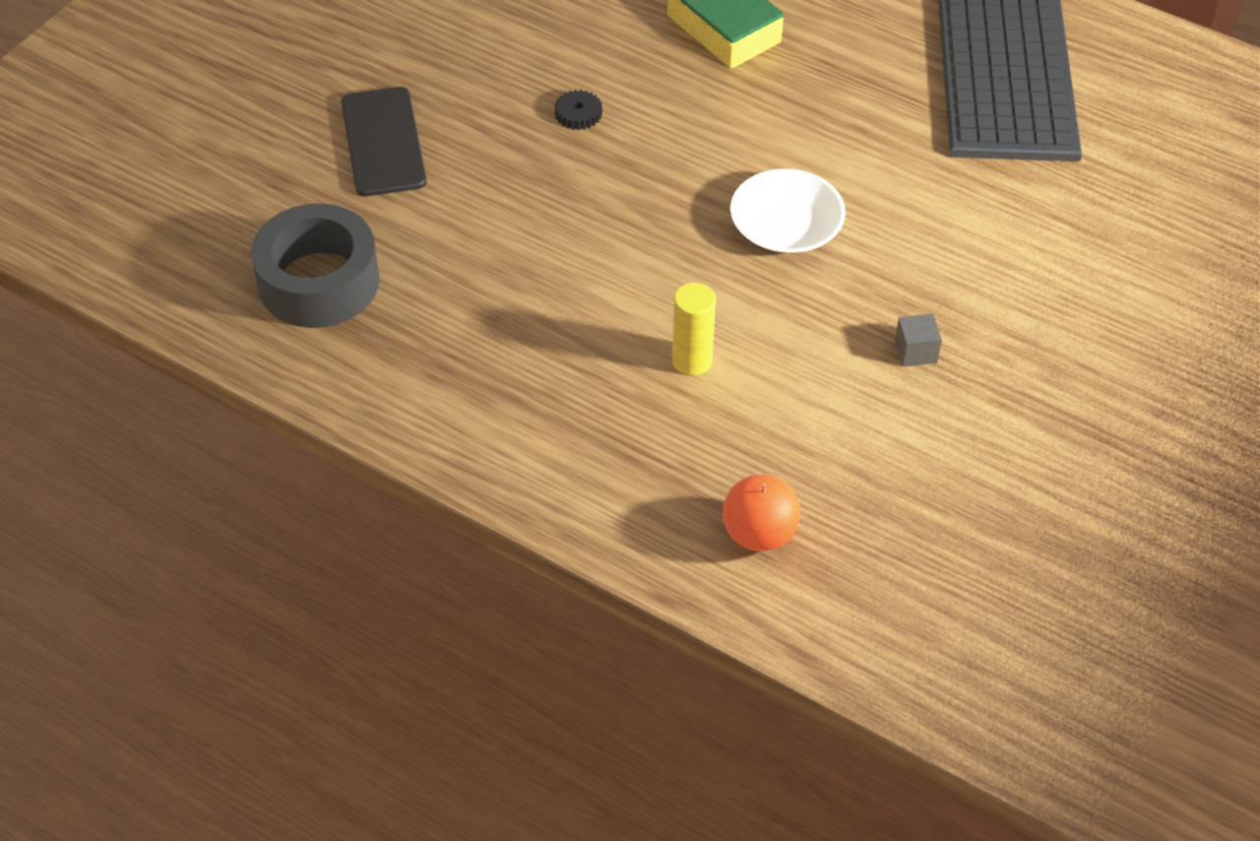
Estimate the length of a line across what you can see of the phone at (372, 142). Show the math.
Real size: about 7.0 cm
Edges: (348, 147), (417, 135)
Size in the image = sqrt((417 - 348)^2 + (147 - 135)^2) = 70 px
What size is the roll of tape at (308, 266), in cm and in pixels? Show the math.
Real size: about 11.2 cm
Edges: (256, 277), (376, 253)
Size in the image = sqrt((376 - 256)^2 + (277 - 253)^2) = 122 px
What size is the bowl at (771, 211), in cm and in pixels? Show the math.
Real size: about 10.9 cm
Edges: (731, 211), (844, 211)
Size in the image = 844 - 731 = 113 px
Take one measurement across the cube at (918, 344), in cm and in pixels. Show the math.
Real size: about 4.6 cm
Edges: (915, 315), (921, 365)
Size in the image = sqrt((921 - 915)^2 + (365 - 315)^2) = 50 px
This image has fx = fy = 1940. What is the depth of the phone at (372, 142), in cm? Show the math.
Distance = focal length * real size / size in the image = 1940 * 7.0 / 70 = 194.0 cm
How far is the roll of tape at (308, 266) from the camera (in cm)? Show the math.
Distance = focal length * real size / size in the image = 1940 * 11.2 / 122 = 178.1 cm
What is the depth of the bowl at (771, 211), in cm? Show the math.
Distance = focal length * real size / size in the image = 1940 * 10.9 / 113 = 187.1 cm
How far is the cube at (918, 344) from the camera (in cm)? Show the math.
Distance = focal length * real size / size in the image = 1940 * 4.6 / 50 = 178.5 cm
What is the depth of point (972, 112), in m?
1.969
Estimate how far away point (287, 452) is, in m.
2.576
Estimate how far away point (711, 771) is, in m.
2.290
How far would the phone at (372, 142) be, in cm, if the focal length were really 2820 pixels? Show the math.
Distance = focal length * real size / size in the image = 2820 * 7.0 / 70 = 282.0 cm
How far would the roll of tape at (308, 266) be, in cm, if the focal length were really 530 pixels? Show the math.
Distance = focal length * real size / size in the image = 530 * 11.2 / 122 = 48.7 cm
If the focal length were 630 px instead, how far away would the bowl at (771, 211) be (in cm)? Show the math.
Distance = focal length * real size / size in the image = 630 * 10.9 / 113 = 60.8 cm
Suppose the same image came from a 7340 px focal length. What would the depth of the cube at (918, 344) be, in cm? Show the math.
Distance = focal length * real size / size in the image = 7340 * 4.6 / 50 = 675.3 cm
